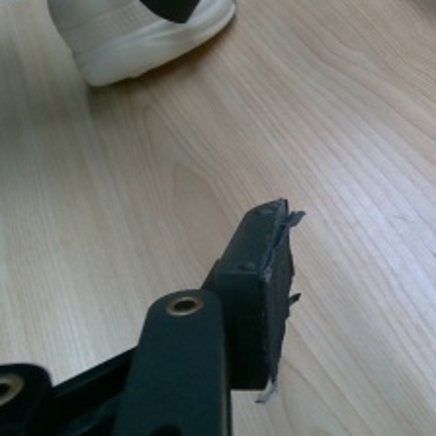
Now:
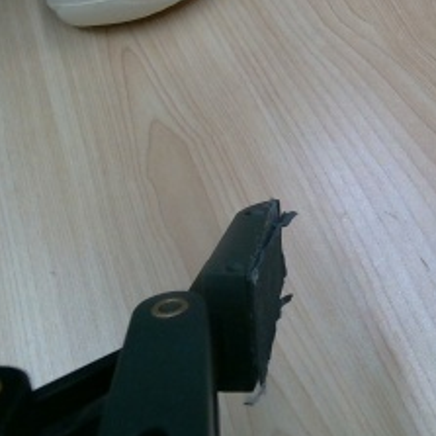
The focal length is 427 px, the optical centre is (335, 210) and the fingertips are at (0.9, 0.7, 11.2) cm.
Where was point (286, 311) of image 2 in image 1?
[299, 311]
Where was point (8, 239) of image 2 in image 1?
[59, 286]
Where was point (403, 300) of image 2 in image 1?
[421, 294]
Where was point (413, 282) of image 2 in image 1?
[428, 276]
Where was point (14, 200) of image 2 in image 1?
[62, 251]
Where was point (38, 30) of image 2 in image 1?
[70, 103]
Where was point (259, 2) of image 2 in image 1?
[258, 49]
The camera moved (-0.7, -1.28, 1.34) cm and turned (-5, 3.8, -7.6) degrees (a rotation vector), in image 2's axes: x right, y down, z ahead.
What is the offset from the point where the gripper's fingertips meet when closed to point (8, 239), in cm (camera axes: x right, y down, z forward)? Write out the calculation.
Match in image 1: (59, 286)
Lens distortion: small
Without the rotation = (59, 286) rotated by (5, -3.8, 7.6) degrees = (14, 210)
Shift in y = 210 - 239 = -29 px
Pixels from centre = 210 - 210 = 0 px
Depth = (focal length * move down - pixels from centre * move ahead) / shift = (427 * (-1.28) - 0 * 1.34) / (-29) = (-546.56 - 0) / (-29) = -546.56 / (-29) = 18.8 cm
Right of the camera = (x - centre x) * depth / focal length = (8 - 335) * 18.8 / 427 = -14.4 cm
Down from the camera = (y - centre y) * depth / focal length = (239 - 210) * 18.8 / 427 = 1.3 cm
Offset = (right, down, depth) - fingertips = (-14.4, 1.3, 18.8) - (0.9, 0.7, 11.2) = (-15.3, 0.6, 7.6) cm
Would closing now pinch that exact spot? no
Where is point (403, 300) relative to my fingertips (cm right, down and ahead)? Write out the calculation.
Match in image 1: (421, 294)
Lens distortion: small
Without the rotation = (421, 294) rotated by (5, -3.8, 7.6) degrees = (382, 264)
Shift in y = 264 - 300 = -36 px
Pixels from centre = 264 - 210 = 54 px
Depth = (focal length * move down - pixels from centre * move ahead) / shift = (427 * (-1.28) - 54 * 1.34) / (-36) = (-546.56 - 72.36) / (-36) = -618.92 / (-36) = 17.2 cm
Right of the camera = (x - centre x) * depth / focal length = (403 - 335) * 17.2 / 427 = 2.7 cm
Down from the camera = (y - centre y) * depth / focal length = (300 - 210) * 17.2 / 427 = 3.6 cm
Offset = (right, down, depth) - fingertips = (2.7, 3.6, 17.2) - (0.9, 0.7, 11.2) = (1.8, 2.9, 6.0) cm
Would closing now pinch that exact spot? no
